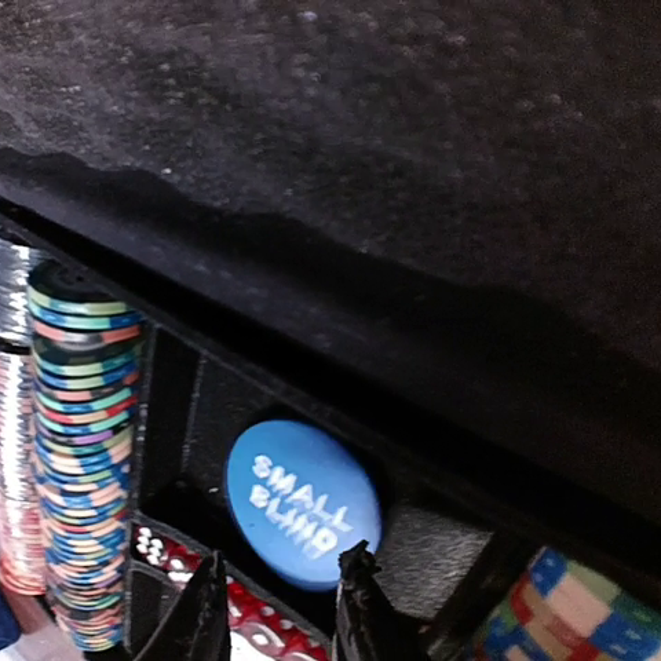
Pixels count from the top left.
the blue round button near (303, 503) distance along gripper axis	2.4 centimetres
